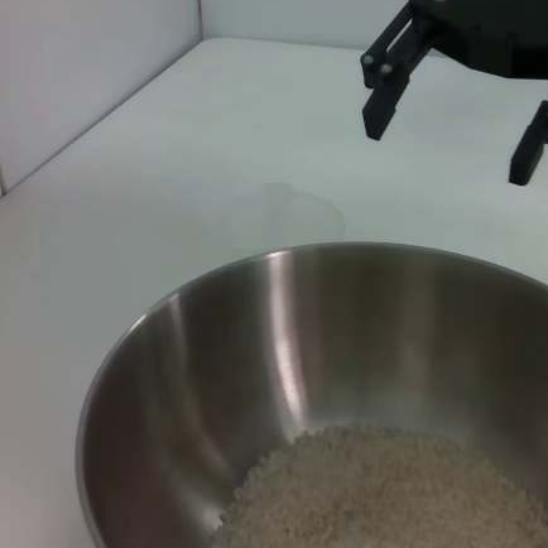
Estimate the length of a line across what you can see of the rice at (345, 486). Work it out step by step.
True span ~ 12.8 cm
Edges: (241, 486), (520, 486)
Span in pixels = 520 - 241 = 279 px
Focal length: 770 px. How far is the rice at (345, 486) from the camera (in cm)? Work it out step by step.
Depth = focal length * true span / span in pixels = 770 * 12.8 / 279 = 35.3 cm
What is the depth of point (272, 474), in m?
0.366
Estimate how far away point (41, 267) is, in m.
0.528
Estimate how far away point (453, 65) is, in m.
0.826
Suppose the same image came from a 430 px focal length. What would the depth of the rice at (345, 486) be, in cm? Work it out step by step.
Depth = focal length * true span / span in pixels = 430 * 12.8 / 279 = 19.7 cm
